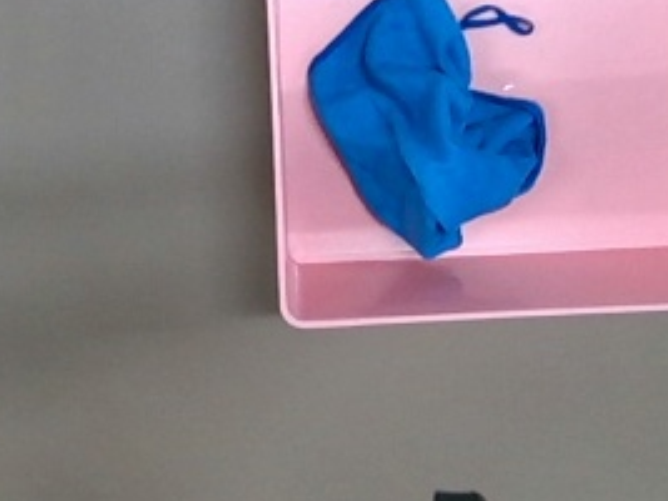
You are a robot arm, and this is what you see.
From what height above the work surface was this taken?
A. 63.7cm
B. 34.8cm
A.
